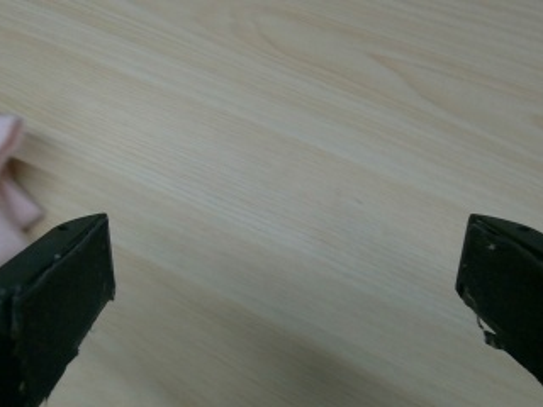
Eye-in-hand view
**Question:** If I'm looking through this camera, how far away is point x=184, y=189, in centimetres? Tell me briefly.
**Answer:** 16.4 cm from the camera.

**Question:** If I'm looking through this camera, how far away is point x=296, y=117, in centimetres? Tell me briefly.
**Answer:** 18.4 cm from the camera.

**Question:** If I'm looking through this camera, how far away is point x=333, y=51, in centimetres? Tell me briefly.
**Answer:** 20.4 cm from the camera.

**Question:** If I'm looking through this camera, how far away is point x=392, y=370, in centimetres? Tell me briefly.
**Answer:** 13.9 cm from the camera.

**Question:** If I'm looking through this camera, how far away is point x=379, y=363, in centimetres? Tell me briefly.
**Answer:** 14.0 cm from the camera.

